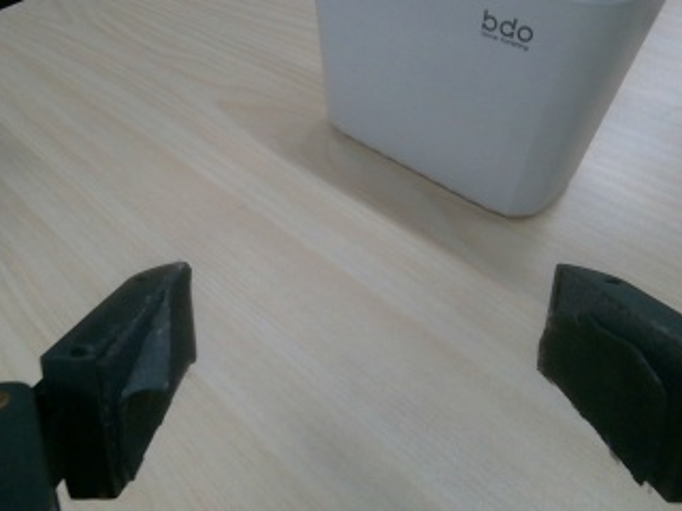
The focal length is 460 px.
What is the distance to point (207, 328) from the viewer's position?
0.207 meters

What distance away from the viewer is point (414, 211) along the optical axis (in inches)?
9.63

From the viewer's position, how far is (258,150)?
278 mm

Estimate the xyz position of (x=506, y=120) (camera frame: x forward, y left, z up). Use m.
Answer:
(0.197, -0.069, 0.057)

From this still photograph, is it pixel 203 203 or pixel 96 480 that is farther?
pixel 203 203

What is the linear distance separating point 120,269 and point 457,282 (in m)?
0.165

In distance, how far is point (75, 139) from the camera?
29.0cm

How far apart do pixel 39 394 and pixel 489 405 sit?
0.530 feet

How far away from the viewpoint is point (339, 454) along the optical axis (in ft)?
0.571

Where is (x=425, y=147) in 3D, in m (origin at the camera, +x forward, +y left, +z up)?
(0.240, -0.043, 0.055)

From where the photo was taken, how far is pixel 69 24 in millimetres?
384

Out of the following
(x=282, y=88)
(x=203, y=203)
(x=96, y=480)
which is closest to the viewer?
(x=96, y=480)

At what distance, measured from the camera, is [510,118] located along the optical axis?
0.195 m

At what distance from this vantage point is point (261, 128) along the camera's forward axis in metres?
0.289

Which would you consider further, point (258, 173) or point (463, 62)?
point (258, 173)

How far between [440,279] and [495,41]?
103 millimetres

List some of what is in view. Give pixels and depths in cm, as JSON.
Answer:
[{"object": "holder", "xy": [480, 90], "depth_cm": 19.5}]

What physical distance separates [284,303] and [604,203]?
6.84 inches
